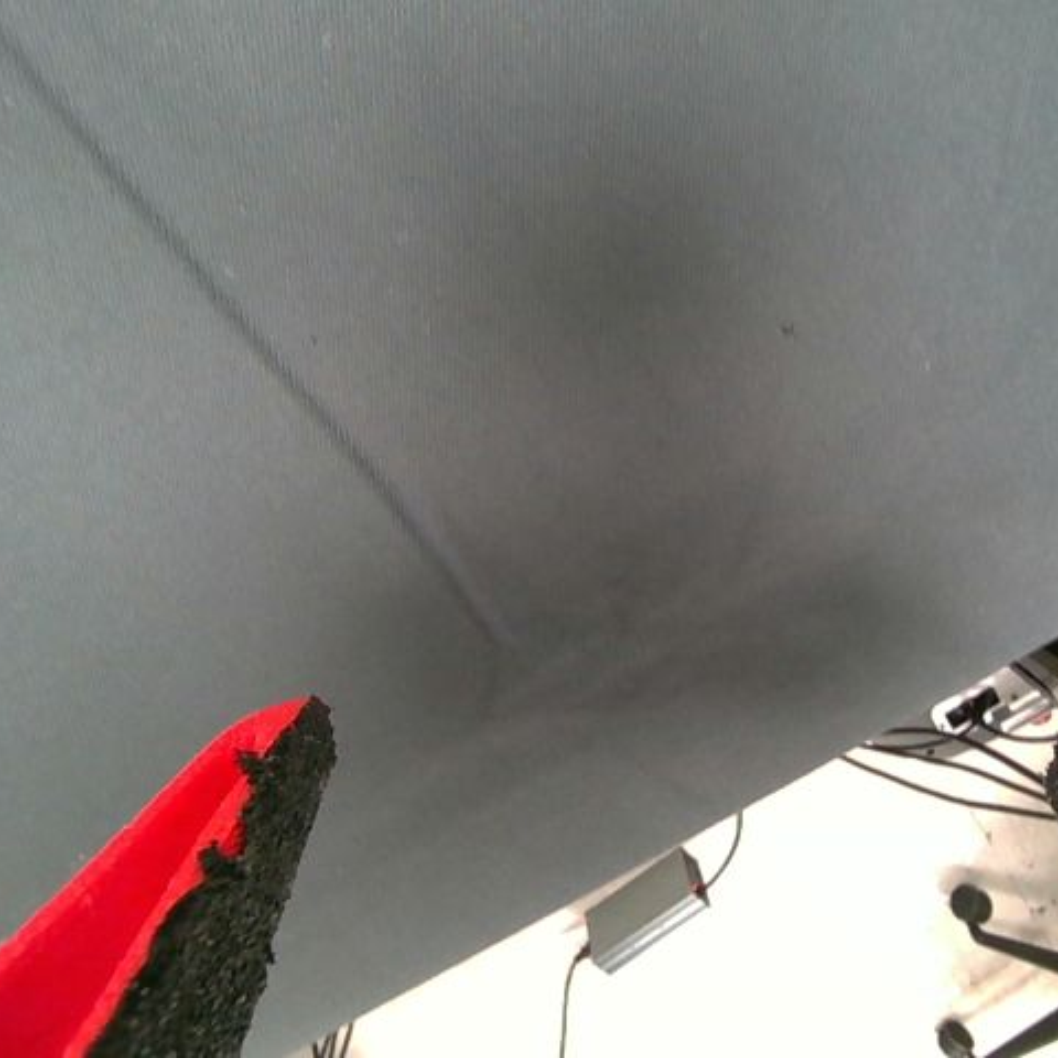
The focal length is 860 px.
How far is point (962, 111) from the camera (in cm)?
12.9
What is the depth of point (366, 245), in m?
0.124
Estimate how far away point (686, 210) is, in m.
0.129
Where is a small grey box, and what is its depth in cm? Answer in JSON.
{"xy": [627, 920], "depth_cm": 136.6}
